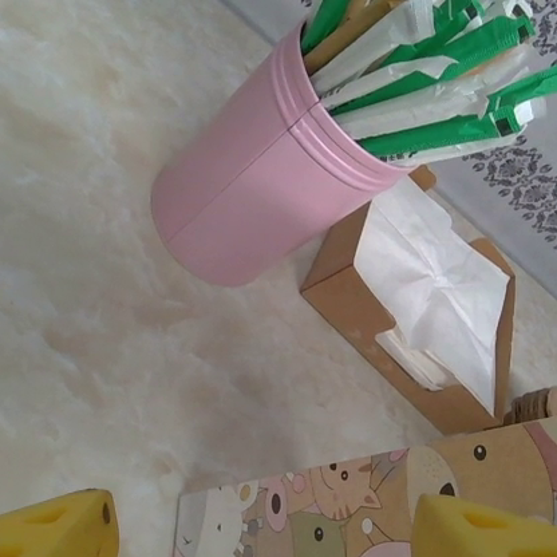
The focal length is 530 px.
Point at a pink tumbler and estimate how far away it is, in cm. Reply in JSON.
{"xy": [272, 173], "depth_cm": 29.1}
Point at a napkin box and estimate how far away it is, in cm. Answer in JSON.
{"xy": [334, 288], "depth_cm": 41.7}
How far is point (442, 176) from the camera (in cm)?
69.2
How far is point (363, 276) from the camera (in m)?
0.42
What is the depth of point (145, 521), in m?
0.29
